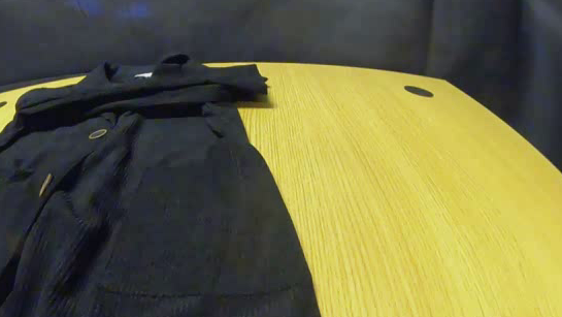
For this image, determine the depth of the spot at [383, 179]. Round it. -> Estimated at 30 cm.
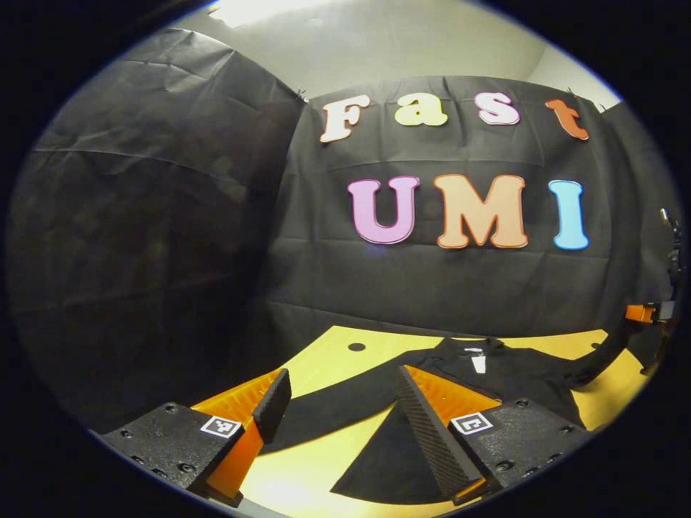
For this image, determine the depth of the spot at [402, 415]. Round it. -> Estimated at 29 cm.
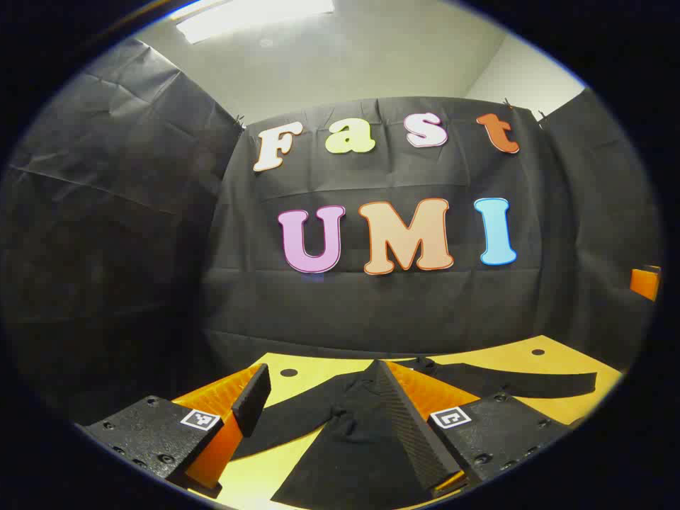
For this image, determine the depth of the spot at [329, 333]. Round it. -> Estimated at 83 cm.
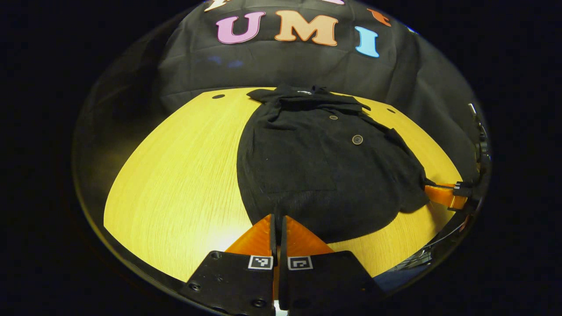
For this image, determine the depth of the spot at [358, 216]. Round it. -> Estimated at 13 cm.
